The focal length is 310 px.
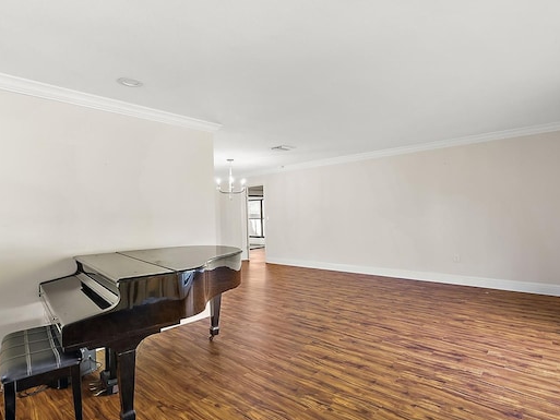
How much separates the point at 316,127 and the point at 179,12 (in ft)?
8.55

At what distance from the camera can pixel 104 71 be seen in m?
2.50

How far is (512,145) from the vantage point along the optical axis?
4654mm

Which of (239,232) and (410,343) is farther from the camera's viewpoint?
(239,232)

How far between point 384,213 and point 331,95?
360 cm

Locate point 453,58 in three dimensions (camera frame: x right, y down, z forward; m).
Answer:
(1.31, -1.14, 2.29)

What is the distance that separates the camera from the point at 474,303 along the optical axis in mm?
4174

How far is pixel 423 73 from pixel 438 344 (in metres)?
2.51

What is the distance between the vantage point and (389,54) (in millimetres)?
2215

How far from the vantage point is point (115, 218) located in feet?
10.7

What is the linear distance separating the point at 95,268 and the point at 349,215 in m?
5.11

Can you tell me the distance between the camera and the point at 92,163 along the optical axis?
10.2 feet

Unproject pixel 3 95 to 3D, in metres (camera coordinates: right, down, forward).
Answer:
(-2.25, -0.94, 2.67)

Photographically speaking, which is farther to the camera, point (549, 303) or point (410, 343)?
point (549, 303)

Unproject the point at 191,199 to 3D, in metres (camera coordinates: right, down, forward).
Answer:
(-1.05, -0.13, 3.83)

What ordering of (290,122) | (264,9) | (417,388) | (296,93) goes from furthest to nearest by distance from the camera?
1. (290,122)
2. (296,93)
3. (417,388)
4. (264,9)

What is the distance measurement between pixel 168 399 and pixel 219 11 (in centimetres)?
256

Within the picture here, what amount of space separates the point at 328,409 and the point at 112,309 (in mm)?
1502

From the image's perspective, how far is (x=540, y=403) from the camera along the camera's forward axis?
6.72 ft

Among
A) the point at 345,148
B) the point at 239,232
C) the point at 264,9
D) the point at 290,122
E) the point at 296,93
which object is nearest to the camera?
the point at 264,9

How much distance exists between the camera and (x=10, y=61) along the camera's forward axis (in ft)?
7.74

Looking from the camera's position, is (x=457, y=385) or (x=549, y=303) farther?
(x=549, y=303)

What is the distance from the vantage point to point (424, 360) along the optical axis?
2.70 m
